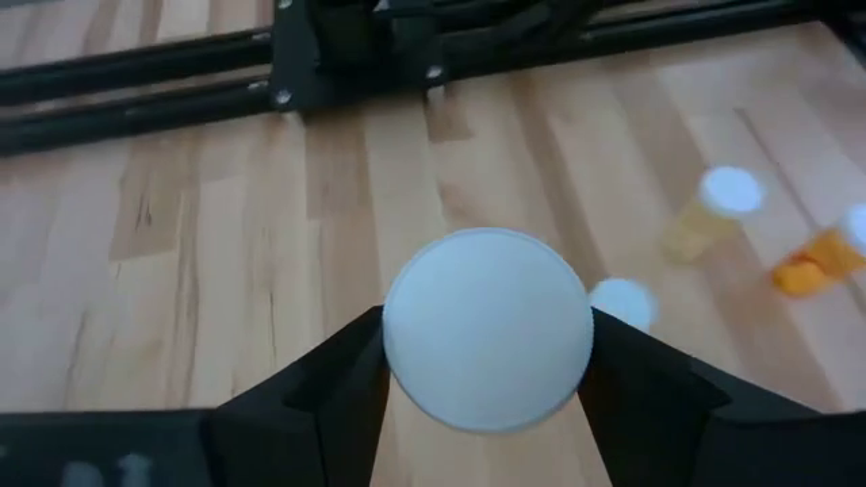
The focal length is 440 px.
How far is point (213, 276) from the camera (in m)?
0.272
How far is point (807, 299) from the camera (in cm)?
24.1
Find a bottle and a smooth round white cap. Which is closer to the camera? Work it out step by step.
Bottle: pixel (728, 198), depth ≈ 20.5 cm
Smooth round white cap: pixel (489, 313), depth ≈ 9.3 cm
Comparison: 9.3 < 20.5
Closer to the camera: smooth round white cap
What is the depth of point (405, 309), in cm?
9.6
